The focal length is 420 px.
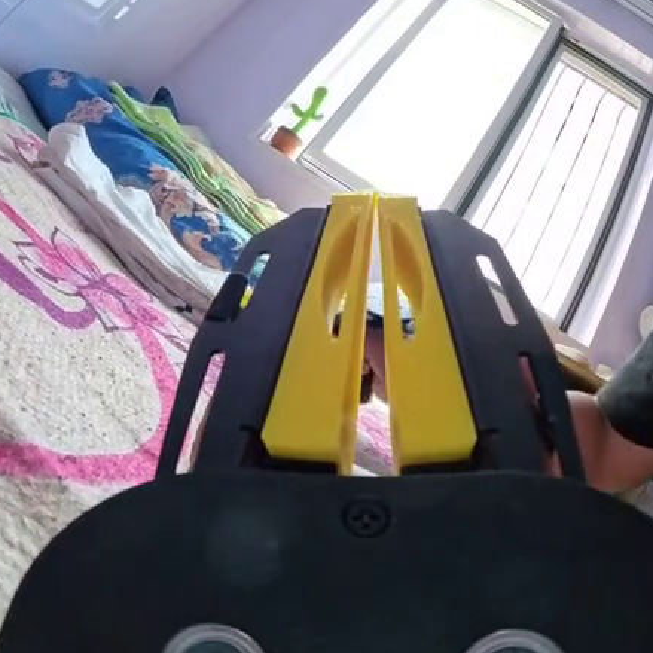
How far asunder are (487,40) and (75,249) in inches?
99.96

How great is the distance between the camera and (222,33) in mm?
1992

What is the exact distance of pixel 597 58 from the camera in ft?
6.236

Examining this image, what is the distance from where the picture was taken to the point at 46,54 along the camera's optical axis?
1.287 m

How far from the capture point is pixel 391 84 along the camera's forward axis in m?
2.036

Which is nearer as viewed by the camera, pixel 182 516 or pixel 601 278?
pixel 182 516

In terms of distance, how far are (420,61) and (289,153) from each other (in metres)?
0.960

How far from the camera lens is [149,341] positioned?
0.469 metres

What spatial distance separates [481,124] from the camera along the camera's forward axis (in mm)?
2013

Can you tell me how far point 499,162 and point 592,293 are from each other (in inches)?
35.57

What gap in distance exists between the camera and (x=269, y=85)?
1980 mm

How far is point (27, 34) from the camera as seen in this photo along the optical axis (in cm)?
114.7

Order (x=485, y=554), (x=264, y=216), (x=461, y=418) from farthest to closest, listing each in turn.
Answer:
(x=264, y=216) > (x=461, y=418) > (x=485, y=554)

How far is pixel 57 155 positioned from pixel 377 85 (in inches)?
74.64

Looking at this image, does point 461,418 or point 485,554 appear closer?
point 485,554

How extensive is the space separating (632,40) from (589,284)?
1626 millimetres

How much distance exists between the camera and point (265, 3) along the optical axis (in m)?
1.977

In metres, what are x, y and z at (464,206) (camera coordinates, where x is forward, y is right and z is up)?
(2.069, 0.733, 0.618)

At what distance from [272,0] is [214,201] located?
1.679m

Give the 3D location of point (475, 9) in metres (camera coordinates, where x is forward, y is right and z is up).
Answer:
(1.967, 0.914, 1.930)

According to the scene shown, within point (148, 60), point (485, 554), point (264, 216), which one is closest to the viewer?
point (485, 554)

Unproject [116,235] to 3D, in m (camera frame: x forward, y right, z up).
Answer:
(0.624, -0.339, 0.126)
